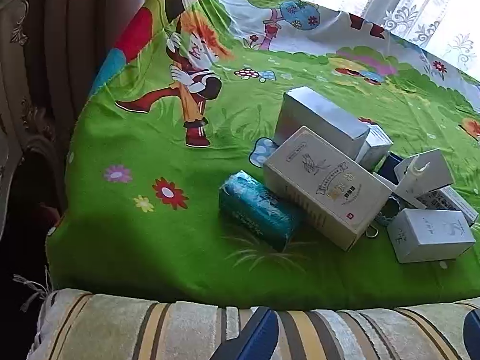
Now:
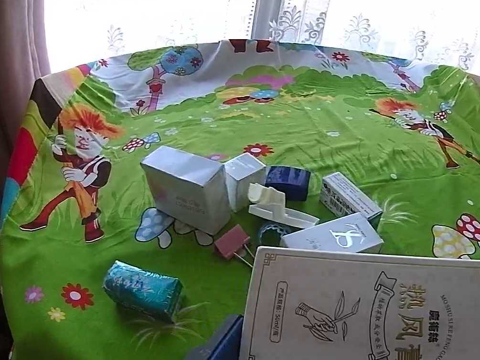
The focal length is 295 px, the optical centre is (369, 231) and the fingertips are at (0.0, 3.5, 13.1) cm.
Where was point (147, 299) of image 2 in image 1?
[270, 219]
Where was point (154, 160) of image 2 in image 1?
[301, 96]
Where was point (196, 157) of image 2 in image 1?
[340, 110]
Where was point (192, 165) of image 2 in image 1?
[337, 116]
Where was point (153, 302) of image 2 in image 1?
[275, 224]
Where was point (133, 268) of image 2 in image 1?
[259, 184]
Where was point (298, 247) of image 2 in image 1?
[417, 223]
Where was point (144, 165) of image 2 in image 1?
[289, 97]
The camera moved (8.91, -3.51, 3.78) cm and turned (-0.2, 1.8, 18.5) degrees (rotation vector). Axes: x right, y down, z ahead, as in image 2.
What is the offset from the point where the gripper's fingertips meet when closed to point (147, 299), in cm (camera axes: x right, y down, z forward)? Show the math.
Match in image 1: (270, 219)
Lens distortion: too large to triangulate
Depth by eye ≈ 17.6 cm
Right of the camera ≈ -17.1 cm
Down from the camera ≈ 5.2 cm
From the fingertips = (right, down, depth) - fingertips = (-17.1, 5.2, 17.6) - (0.0, 3.5, 13.1) = (-17.1, 1.7, 4.5) cm
Between the fingers? no
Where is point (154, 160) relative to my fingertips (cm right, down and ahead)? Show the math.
Match in image 1: (301, 96)
Lens distortion: too large to triangulate
Depth by eye ≈ 21.7 cm
Right of the camera ≈ -20.1 cm
Down from the camera ≈ -6.7 cm
From the fingertips = (right, down, depth) - fingertips = (-20.1, -6.7, 21.7) - (0.0, 3.5, 13.1) = (-20.1, -10.2, 8.6) cm
Between the fingers? no
